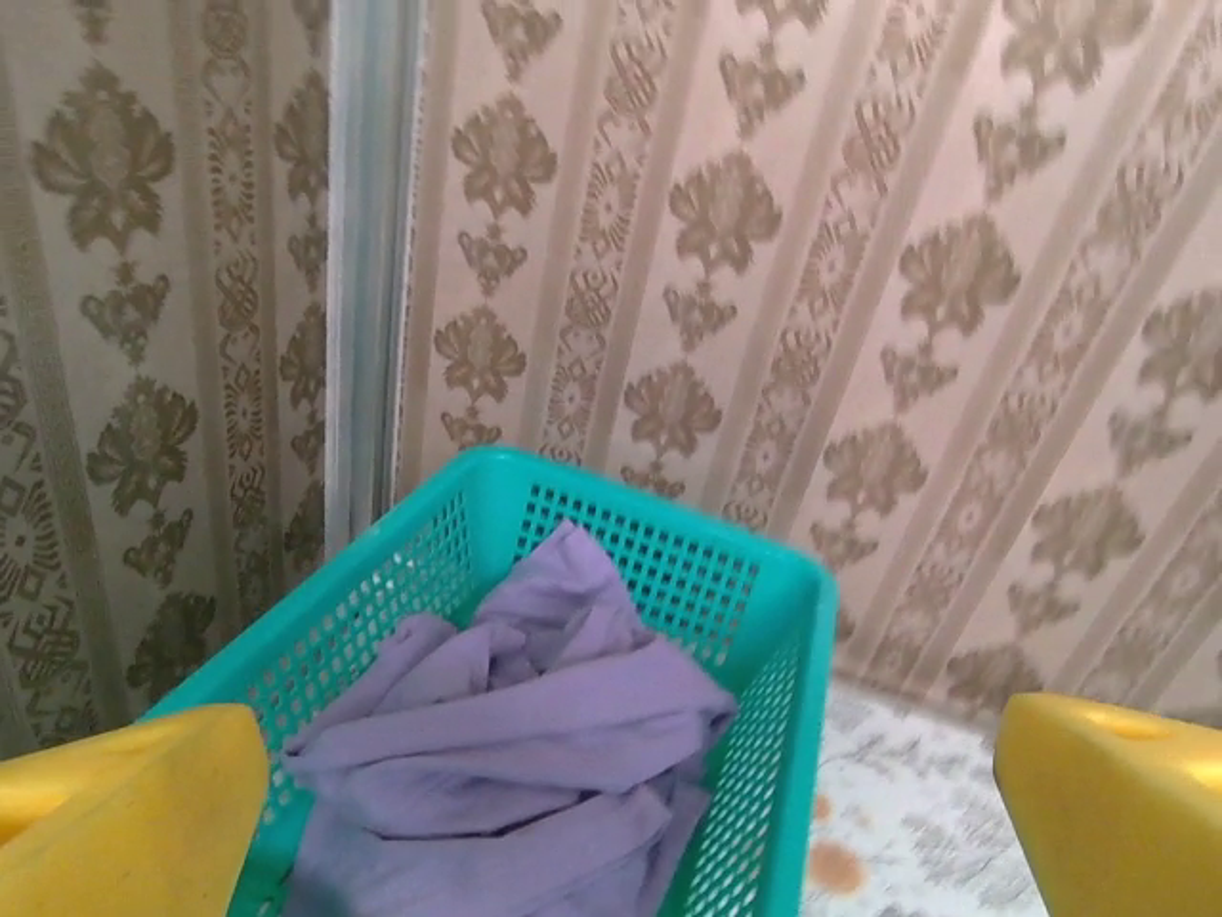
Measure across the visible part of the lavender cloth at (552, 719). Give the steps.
Real size ≈ 22.5 cm
Edges: (316, 719), (730, 719)
Size in the image = 730 − 316 = 414 px
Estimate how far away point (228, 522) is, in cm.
45.2
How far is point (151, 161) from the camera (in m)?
0.32
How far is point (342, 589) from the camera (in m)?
0.39
